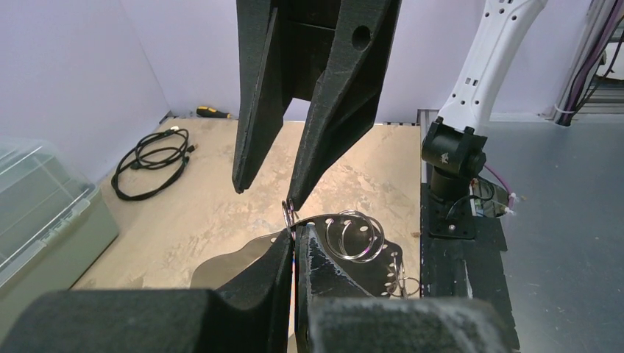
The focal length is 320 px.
Q1. How far away from the viewer does the spot at (562, 332) sit?
A1. 378 millimetres

Q2. Quick check: how far is the spot at (526, 38) from the spot at (54, 110)?
A2. 971 millimetres

Q3. Farther one, the spot at (263, 121) or the spot at (526, 38)?
A3. the spot at (526, 38)

Q4. Find the distance between the spot at (249, 43) and the camera.
A4. 141 millimetres

